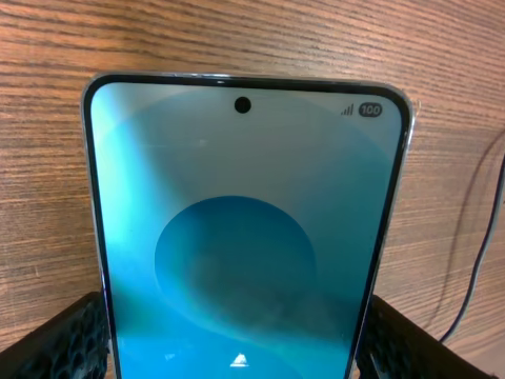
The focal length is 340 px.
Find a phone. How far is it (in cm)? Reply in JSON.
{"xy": [246, 164], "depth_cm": 7.4}
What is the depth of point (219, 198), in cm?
7.7
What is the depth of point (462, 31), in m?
0.174
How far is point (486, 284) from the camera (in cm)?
32.6
